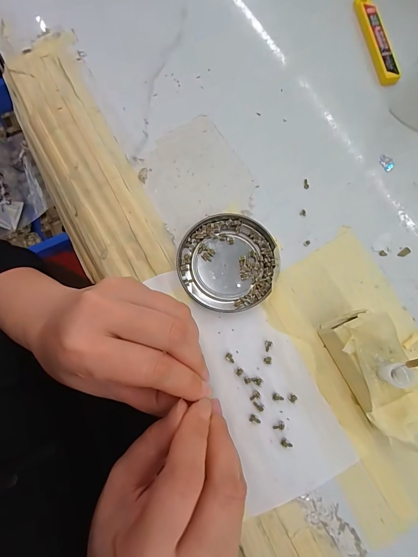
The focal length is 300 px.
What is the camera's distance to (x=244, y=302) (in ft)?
0.770

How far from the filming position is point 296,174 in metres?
0.264

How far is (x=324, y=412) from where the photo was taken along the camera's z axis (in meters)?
0.218

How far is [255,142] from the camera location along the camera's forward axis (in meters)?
0.273

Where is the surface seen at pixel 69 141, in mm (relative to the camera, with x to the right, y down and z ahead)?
(-126, -124, 270)

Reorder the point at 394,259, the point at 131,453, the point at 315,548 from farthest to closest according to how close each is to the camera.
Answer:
the point at 394,259 > the point at 315,548 > the point at 131,453

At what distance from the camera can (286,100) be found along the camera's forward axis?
0.926 feet

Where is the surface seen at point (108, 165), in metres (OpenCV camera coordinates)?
(-0.090, -0.100, 0.266)

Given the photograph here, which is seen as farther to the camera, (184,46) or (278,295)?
(184,46)

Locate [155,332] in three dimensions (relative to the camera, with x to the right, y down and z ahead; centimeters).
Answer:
(-2.8, 2.8, 15.3)

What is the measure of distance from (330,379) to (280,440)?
0.058m

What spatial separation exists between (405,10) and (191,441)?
0.459 metres

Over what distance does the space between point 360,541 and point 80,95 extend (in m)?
0.426

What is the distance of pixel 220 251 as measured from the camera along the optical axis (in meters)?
0.248

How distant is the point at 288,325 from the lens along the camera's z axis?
23.4 centimetres

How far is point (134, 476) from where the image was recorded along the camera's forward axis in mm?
162

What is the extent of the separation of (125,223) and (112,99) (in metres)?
0.133

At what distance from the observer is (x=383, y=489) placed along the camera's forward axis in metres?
0.205

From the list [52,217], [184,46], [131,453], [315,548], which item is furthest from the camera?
[52,217]

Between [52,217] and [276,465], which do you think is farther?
[52,217]

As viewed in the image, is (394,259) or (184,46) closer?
(394,259)

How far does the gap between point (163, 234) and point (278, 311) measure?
0.114 meters

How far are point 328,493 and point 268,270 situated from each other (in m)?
0.163
